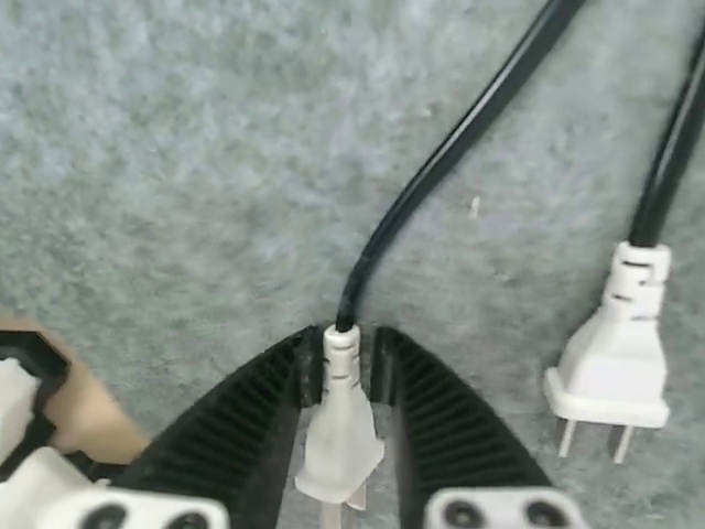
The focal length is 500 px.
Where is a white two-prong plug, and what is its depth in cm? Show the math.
Pixel: (338, 423)
Endpoints: (310, 421), (377, 435)
Size in pixels = √((377 − 310)² + (435 − 421)²) = 68 px
True size ≈ 1.8 cm
Distance from the camera = focal length × true size ÷ size in pixels = 500 × 1.8 ÷ 68 = 13.2 cm
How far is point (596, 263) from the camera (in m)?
0.11
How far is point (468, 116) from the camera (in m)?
0.10
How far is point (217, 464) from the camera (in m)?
0.09
